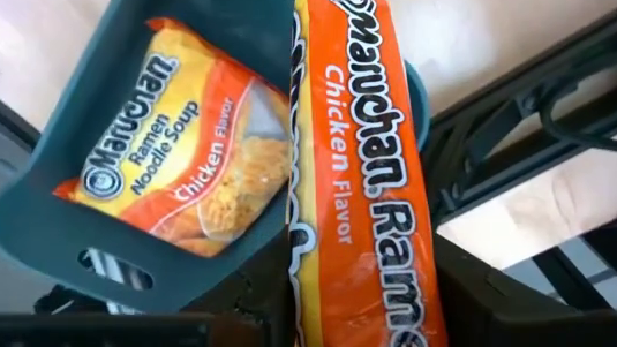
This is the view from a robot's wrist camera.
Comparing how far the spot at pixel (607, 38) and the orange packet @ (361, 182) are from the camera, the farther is the spot at pixel (607, 38).
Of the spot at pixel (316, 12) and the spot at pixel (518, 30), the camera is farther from the spot at pixel (518, 30).
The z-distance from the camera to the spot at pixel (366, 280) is 7.3 centimeters.
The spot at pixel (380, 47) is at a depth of 9.4 centimeters.
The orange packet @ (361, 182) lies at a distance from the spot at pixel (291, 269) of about 2.4 centimeters.
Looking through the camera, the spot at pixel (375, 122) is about 8.7 centimeters away.
